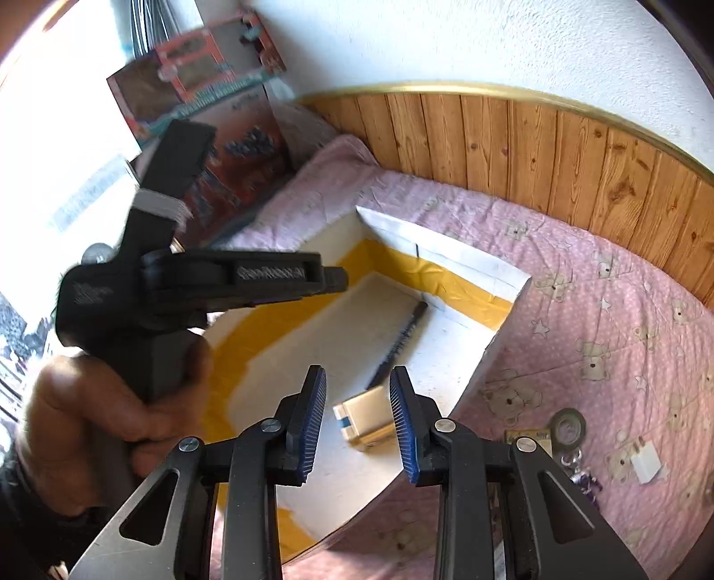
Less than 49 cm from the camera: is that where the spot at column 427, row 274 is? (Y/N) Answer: Y
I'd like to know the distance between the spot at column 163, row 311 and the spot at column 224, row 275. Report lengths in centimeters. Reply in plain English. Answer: A string stretched from the spot at column 163, row 311 to the spot at column 224, row 275 would measure 2.8 cm.
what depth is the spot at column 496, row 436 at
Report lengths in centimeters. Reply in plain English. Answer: Relative to the camera, the spot at column 496, row 436 sits at a depth of 23.0 cm.
